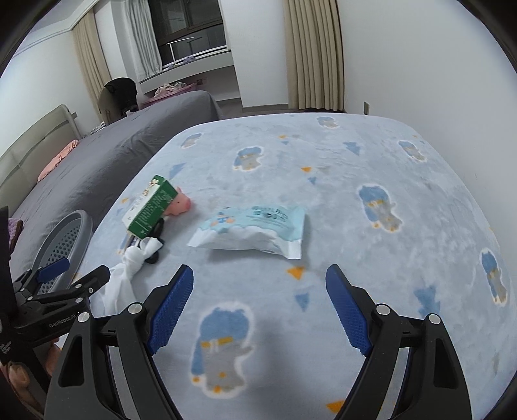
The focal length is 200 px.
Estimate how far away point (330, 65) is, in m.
1.273
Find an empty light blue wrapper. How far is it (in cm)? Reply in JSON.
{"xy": [255, 231], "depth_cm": 18.0}
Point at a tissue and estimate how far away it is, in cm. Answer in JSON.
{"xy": [129, 271], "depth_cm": 18.7}
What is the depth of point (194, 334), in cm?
15.4
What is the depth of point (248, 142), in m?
0.386
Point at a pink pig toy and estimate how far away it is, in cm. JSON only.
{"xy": [179, 204], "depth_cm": 25.6}
